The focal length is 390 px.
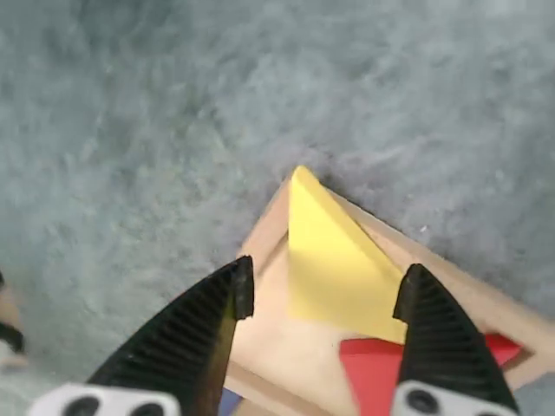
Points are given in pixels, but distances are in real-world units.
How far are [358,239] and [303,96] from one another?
5.0 cm

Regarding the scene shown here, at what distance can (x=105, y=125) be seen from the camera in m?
0.14

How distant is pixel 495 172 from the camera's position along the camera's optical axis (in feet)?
0.41

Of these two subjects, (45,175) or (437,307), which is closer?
(437,307)

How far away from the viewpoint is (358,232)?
133 millimetres

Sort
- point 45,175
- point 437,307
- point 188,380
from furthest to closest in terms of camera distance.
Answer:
point 45,175, point 437,307, point 188,380

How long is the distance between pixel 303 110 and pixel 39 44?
0.09m

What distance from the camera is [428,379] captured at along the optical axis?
0.263 ft

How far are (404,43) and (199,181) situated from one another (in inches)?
3.31

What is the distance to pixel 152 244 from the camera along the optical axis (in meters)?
0.17

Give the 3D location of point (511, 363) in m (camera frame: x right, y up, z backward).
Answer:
(0.088, -0.061, -0.153)

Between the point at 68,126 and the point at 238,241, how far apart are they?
7.7 cm

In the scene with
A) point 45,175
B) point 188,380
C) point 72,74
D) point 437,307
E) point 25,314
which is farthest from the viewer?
point 25,314

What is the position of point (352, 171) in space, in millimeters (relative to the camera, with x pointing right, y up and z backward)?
(23, 13, -133)

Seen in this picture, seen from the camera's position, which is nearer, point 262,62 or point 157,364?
point 157,364

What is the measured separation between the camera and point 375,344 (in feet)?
0.54

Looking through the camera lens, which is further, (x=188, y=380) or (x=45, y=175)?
(x=45, y=175)

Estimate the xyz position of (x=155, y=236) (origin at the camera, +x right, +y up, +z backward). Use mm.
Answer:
(-55, -12, -166)

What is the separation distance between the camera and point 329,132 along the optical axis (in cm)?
12.8

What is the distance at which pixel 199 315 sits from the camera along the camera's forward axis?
0.324ft

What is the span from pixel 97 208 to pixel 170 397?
0.373ft

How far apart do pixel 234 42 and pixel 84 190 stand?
9.0cm

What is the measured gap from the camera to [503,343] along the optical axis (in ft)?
0.48
